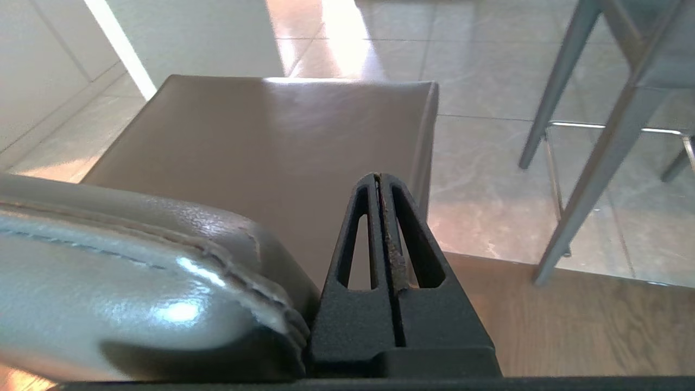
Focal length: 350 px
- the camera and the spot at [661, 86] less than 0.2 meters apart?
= No
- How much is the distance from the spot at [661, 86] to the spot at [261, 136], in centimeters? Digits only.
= 54.8
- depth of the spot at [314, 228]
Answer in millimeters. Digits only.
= 323
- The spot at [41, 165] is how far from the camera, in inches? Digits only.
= 52.9
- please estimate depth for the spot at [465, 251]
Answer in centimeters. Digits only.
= 95.5
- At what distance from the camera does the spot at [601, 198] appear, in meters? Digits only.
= 1.031
